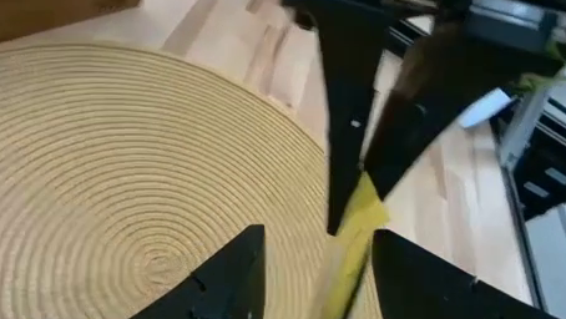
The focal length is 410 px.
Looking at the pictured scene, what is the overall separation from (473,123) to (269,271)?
1.178 ft

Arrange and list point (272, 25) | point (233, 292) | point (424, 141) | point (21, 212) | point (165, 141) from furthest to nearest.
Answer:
point (272, 25) > point (165, 141) > point (21, 212) > point (424, 141) > point (233, 292)

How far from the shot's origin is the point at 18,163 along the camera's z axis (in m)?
0.23

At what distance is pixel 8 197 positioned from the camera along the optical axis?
0.22 metres

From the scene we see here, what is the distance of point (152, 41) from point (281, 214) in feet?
0.59

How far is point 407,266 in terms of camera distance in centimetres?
8.2

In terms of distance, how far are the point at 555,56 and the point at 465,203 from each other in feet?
1.13

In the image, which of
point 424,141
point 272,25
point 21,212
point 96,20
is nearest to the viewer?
point 424,141

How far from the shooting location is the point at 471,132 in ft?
1.68

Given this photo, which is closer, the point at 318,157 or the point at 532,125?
the point at 318,157

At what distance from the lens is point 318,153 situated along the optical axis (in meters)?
0.35

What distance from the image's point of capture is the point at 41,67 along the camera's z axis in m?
0.28

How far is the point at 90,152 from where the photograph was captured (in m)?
0.26

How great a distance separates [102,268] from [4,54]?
16.3 cm

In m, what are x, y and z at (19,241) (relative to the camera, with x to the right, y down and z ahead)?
(-0.136, 0.042, 0.206)

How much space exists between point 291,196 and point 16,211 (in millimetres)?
176

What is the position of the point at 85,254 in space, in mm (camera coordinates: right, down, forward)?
(-107, 52, 218)

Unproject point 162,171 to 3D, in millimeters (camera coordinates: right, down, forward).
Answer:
(-80, 8, 271)

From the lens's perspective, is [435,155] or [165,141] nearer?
[165,141]

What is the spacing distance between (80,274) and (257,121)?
182mm

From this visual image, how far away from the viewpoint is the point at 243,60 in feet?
1.25

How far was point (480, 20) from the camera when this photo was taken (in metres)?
0.11

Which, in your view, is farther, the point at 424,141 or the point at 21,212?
the point at 21,212
